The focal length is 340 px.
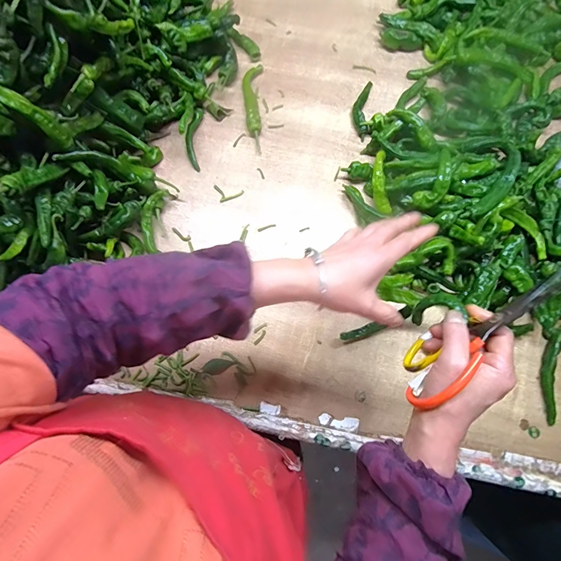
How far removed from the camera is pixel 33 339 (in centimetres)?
24.1

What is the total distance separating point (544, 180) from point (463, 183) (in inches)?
5.94

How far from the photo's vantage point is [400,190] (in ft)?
1.807

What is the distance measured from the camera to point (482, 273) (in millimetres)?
520

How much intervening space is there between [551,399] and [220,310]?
0.545 meters

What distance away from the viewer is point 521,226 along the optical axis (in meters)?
0.561

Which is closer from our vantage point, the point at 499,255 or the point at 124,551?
the point at 124,551

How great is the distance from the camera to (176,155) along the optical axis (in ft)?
2.056

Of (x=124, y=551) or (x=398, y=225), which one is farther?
(x=398, y=225)

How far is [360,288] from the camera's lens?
327 mm

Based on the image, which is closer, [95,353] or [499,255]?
[95,353]

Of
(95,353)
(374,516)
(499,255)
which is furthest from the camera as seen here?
(499,255)

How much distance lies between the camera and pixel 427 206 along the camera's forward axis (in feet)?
1.745

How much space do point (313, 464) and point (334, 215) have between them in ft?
3.450

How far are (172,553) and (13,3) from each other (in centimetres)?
58.3

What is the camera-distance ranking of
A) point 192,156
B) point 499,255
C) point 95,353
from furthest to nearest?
point 192,156
point 499,255
point 95,353

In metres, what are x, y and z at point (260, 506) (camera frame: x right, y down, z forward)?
(-0.017, 0.196, 0.293)

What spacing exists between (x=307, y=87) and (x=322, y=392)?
0.564m

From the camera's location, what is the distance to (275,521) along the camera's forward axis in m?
0.292

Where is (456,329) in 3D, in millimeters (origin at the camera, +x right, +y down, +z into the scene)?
(164, 46, 315)

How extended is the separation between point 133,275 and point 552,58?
2.807 feet

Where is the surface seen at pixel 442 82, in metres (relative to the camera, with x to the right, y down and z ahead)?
(0.310, -0.378, 0.647)

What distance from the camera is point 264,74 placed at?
65.8 cm
